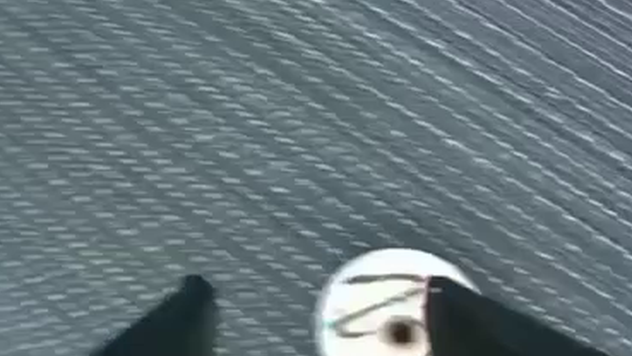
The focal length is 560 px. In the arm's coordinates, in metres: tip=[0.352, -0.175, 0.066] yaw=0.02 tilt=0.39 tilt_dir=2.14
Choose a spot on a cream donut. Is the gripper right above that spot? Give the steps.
Cream donut: pixel (386, 331)
Spot straight below the gripper: (348, 258)
Gap right in the picture: about 0.012 m
Gap up in the picture: about -0.020 m
Picture right, in the arm's axes = (cos(yaw), sin(yaw)) = (cos(0.02), sin(0.02)) = (1.000, 0.020)
Picture up, in the arm's axes = (-sin(yaw), cos(yaw)) = (-0.020, 1.000)
Move = gap right * picture right + gap up * picture up = 0.012 * (1.000, 0.020) + (-0.020) * (-0.020, 1.000) = (0.012, -0.020) m
Goal = tip + move = (0.352, -0.175) + (0.012, -0.020) = (0.364, -0.195) m
Length of the move = sqrt(0.012^2 + (-0.020)^2) = 0.023 m
Lined up (within 0.02 m)? 0.023 >= 0.02, so no
